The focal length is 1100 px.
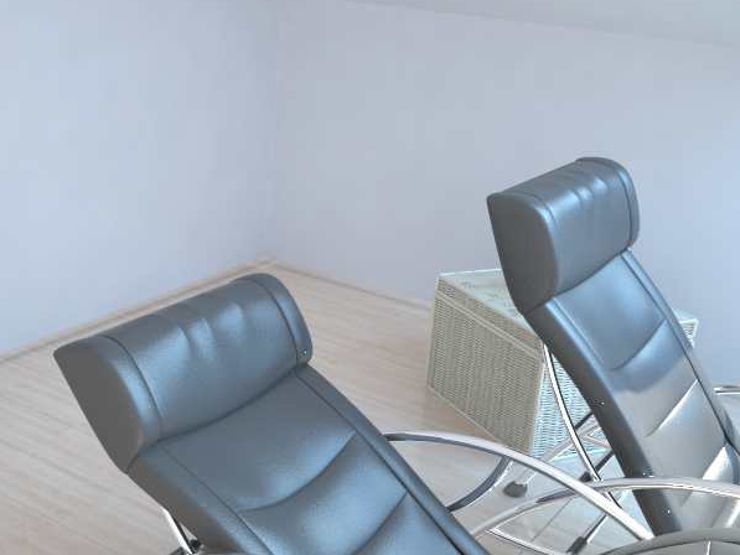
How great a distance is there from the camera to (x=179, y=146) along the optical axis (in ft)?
17.3

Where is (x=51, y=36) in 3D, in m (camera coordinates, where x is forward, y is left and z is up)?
(4.38, 1.31, 0.99)

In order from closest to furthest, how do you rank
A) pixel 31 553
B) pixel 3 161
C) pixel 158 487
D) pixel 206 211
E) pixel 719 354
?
pixel 158 487 < pixel 31 553 < pixel 3 161 < pixel 719 354 < pixel 206 211

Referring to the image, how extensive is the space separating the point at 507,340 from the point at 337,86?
2.00 meters

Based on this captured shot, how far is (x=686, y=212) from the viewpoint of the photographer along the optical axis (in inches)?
194

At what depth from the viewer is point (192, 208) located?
5491mm

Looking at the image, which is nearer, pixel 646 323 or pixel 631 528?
pixel 631 528

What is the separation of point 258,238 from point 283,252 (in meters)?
0.16

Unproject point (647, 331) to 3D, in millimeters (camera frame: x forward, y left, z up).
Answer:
(3384, -824, -157)

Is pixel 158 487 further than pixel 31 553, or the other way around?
pixel 31 553

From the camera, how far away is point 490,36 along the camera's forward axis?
5186 mm

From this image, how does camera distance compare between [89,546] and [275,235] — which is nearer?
[89,546]

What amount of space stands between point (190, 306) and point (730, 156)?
2.88 metres

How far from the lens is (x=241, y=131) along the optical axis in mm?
5687

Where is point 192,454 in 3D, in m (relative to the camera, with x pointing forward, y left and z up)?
(2.59, 0.42, -0.41)

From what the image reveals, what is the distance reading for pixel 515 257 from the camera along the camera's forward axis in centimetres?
296

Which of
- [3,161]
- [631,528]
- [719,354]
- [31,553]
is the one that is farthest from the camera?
[719,354]

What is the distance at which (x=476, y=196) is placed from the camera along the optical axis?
213 inches

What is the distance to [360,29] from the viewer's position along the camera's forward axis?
18.1 ft

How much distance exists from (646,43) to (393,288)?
179 cm

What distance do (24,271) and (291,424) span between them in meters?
2.17

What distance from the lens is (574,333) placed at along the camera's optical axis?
118 inches

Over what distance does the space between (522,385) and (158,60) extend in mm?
2230
